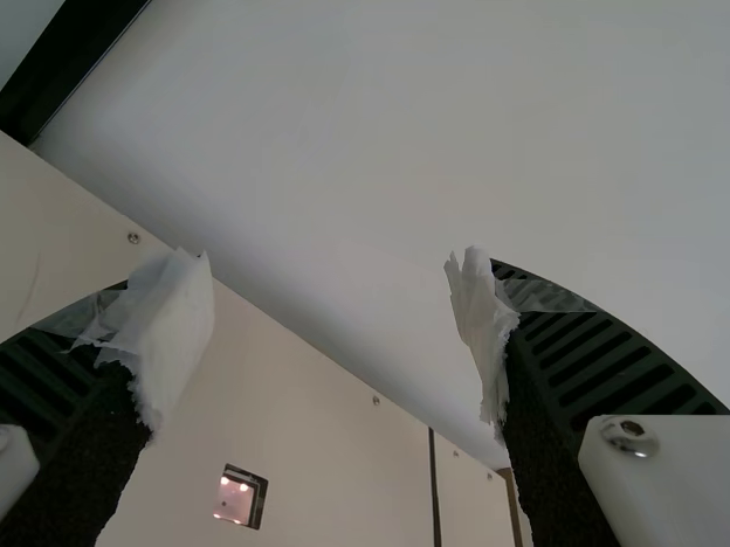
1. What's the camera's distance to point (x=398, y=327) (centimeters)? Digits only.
69.4
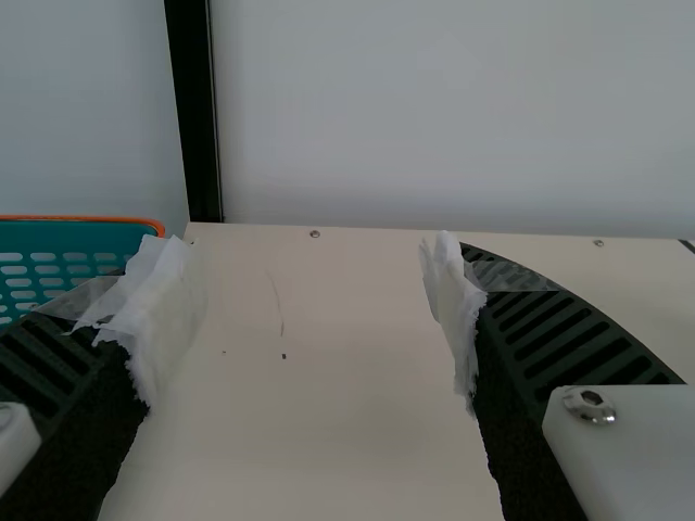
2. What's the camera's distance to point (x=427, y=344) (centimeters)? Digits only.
46.5
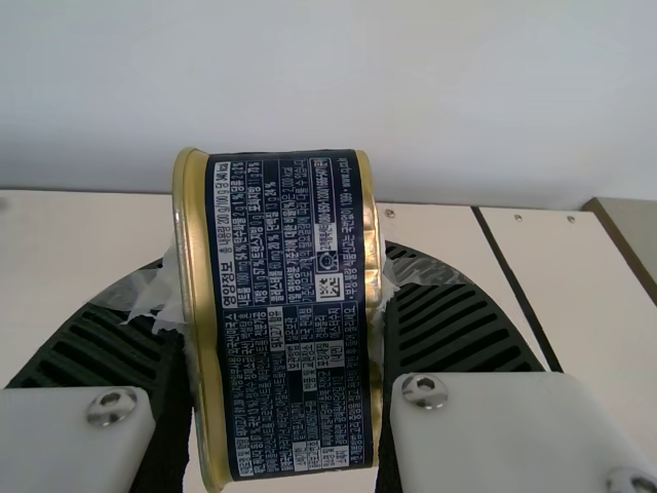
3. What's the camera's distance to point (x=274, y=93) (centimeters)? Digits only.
42.2
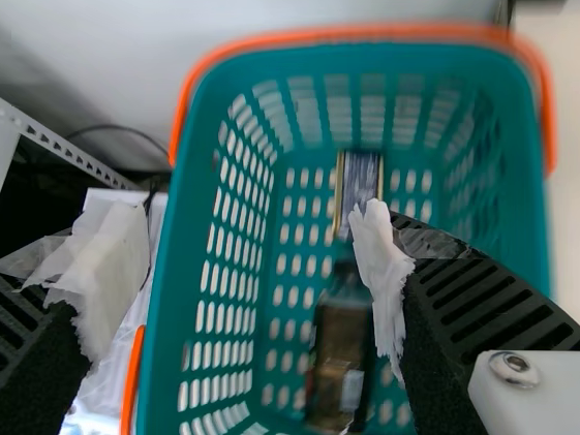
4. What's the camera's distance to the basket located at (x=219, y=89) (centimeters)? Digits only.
36.1
